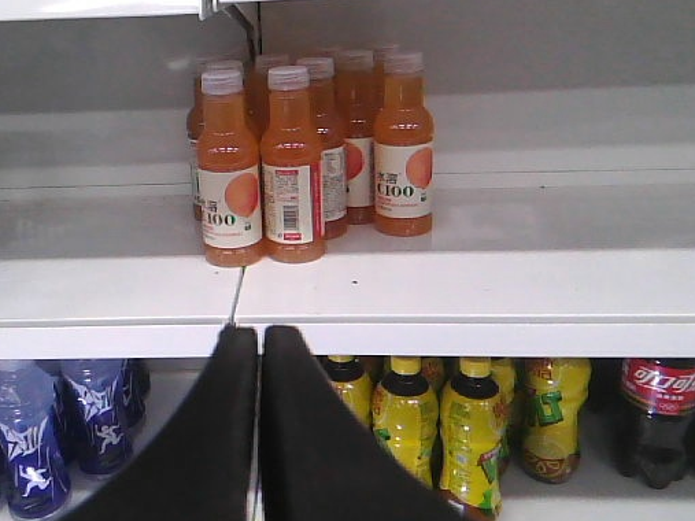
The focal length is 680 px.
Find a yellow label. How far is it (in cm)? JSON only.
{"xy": [470, 420], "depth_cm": 68.2}
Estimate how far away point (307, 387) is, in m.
0.09
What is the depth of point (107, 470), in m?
0.84
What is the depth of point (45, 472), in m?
0.76
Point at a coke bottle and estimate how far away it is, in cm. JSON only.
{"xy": [660, 388], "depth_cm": 72.7}
